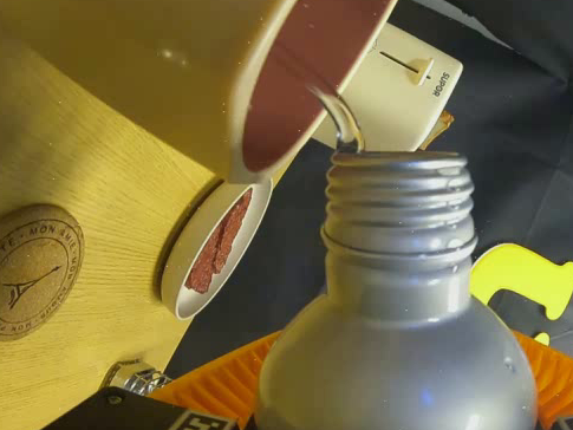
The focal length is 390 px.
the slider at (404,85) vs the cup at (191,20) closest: the cup
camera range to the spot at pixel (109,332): 32 cm
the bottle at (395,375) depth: 7 cm
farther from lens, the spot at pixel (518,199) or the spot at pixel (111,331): the spot at pixel (518,199)
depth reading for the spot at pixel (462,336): 7 cm
